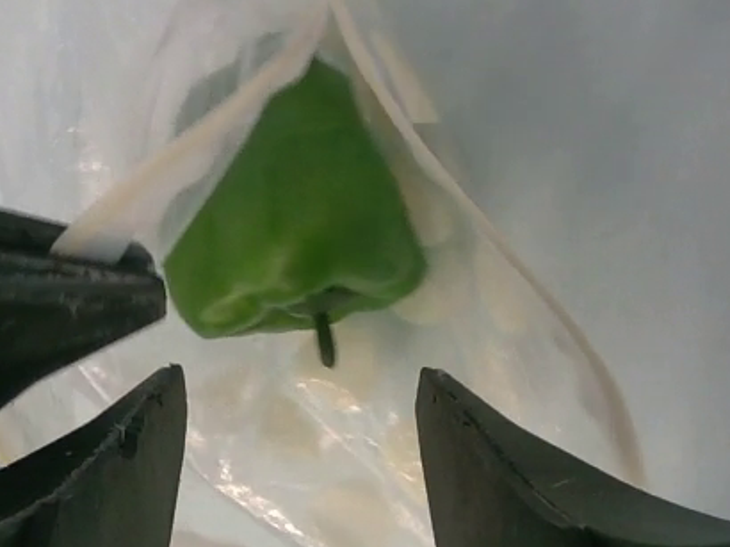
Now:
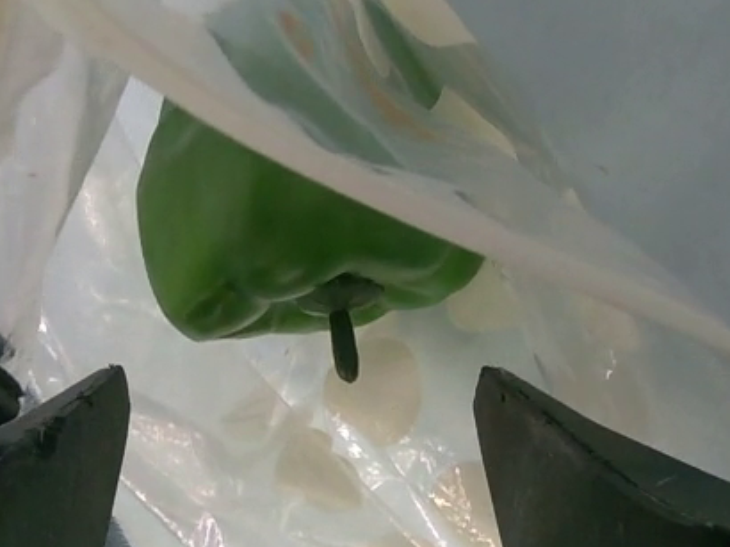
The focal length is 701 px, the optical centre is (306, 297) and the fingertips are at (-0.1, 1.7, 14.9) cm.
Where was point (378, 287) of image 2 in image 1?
[353, 295]
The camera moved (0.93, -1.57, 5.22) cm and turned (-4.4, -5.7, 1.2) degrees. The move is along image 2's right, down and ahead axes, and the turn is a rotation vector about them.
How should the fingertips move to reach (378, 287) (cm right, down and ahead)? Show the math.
In image 1: (353, 295)
Lens distortion: small
Corrected for the turn = (353, 295) rotated by (4.4, 5.7, -1.2) degrees = (423, 239)
Shift in y = 239 - 287 = -48 px
Pixels from centre = 239 - 297 = -58 px
Depth = (focal length * move down - pixels from centre * move ahead) / shift = (701 * (-1.57) - (-58) * 5.22) / (-48) = (-1100.57 - (-302.76)) / (-48) = -797.81 / (-48) = 16.6 cm
Right of the camera = (x - centre x) * depth / focal length = (378 - 306) * 16.6 / 701 = 1.7 cm
Down from the camera = (y - centre y) * depth / focal length = (287 - 297) * 16.6 / 701 = -0.2 cm
From the fingertips = (right, down, depth) - fingertips = (1.7, -0.2, 16.6) - (-0.1, 1.7, 14.9) = (1.8, -1.9, 1.7) cm
Between the fingers? no
